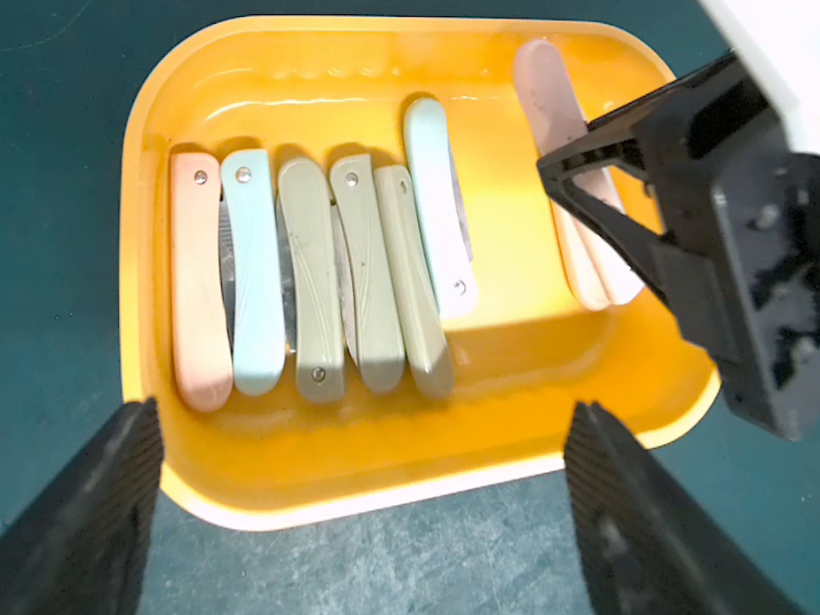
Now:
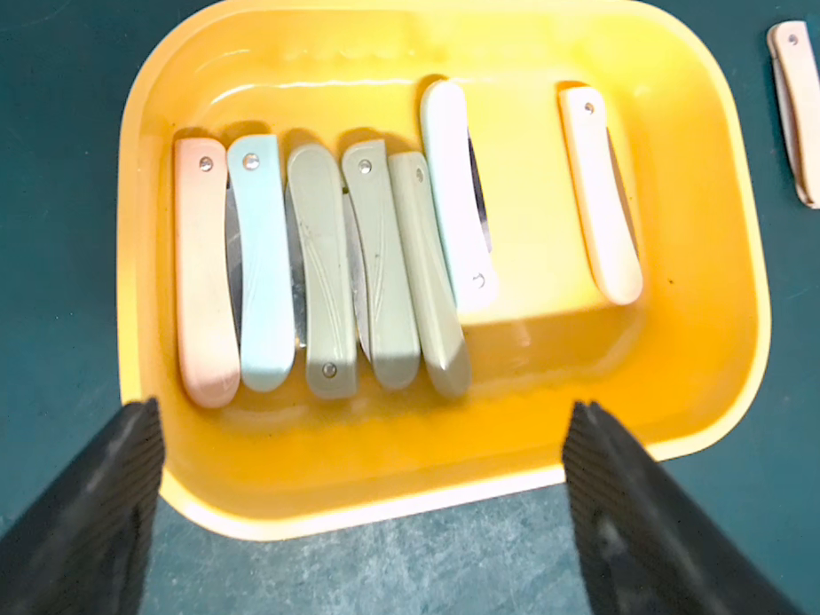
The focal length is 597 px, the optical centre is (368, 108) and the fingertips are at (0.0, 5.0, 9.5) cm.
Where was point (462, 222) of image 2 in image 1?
[444, 232]
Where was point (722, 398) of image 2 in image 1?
[687, 397]
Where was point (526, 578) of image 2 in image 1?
[508, 576]
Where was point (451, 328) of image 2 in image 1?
[434, 334]
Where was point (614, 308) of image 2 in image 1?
[589, 314]
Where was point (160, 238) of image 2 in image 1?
[156, 248]
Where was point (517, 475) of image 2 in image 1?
[496, 467]
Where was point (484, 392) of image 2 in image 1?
[465, 394]
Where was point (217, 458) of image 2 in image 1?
[212, 458]
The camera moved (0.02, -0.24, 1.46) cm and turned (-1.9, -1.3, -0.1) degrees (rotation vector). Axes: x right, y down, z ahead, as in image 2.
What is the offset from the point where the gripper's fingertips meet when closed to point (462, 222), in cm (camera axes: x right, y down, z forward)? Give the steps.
Match in image 1: (444, 232)
Lens distortion: small, but non-square pixels can throw off triangulation
Estimated depth: about 26.6 cm
Right of the camera: about 4.2 cm
Down from the camera: about 4.7 cm
From the fingertips = (right, down, depth) - fingertips = (4.2, 4.7, 26.6) - (0.0, 5.0, 9.5) = (4.2, -0.3, 17.1) cm
Is that point where the fingertips would close? no
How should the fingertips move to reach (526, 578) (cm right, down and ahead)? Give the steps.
Match in image 1: (508, 576)
Lens distortion: small
Corrected for the turn = (508, 576) rotated by (1.9, 1.3, 0.1) degrees = (518, 548)
Parallax in y = 548 - 578 = -30 px
Pixels from centre = 548 - 108 = 440 px
Depth = (focal length * move down - pixels from centre * move ahead) / parallax = (597 * (-0.24) - 440 * 1.46) / (-30) = (-143.28 - 642.4) / (-30) = -785.68 / (-30) = 26.2 cm
Right of the camera: about 7.0 cm
Down from the camera: about 19.4 cm
From the fingertips = (right, down, depth) - fingertips = (7.0, 19.4, 26.2) - (0.0, 5.0, 9.5) = (7.0, 14.4, 16.7) cm
Is that point where the fingertips would close? no
